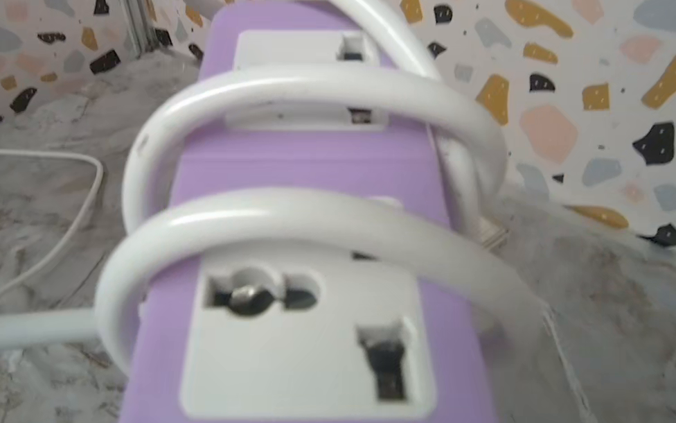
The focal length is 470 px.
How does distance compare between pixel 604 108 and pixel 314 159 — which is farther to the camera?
pixel 604 108

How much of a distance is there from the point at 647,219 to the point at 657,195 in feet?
0.090

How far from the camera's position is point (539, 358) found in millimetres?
384

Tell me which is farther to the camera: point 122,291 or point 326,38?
point 326,38

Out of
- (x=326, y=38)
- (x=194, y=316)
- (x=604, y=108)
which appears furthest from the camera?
(x=604, y=108)

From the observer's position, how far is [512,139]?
0.526 meters

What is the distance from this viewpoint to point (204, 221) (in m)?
0.065

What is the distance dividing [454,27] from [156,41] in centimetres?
58.1

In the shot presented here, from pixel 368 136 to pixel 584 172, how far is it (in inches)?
19.00

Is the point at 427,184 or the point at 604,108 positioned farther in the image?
the point at 604,108

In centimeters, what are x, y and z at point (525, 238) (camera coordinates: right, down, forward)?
(18.1, 2.2, 47.2)

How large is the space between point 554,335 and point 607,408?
5.7 cm

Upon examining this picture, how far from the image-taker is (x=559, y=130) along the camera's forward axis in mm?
490

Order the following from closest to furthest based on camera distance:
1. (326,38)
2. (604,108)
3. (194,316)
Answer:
(194,316), (326,38), (604,108)

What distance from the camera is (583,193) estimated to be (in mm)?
512

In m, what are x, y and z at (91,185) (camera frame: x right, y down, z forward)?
(-0.292, -0.029, 0.529)

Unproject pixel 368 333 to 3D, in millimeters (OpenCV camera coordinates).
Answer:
(4, 16, 67)

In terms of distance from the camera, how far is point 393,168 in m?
0.082

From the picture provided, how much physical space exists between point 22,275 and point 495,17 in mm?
523

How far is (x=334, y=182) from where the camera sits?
8.0 cm

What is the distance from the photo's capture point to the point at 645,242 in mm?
490

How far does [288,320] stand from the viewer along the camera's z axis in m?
0.066

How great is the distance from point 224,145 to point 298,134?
0.014 m
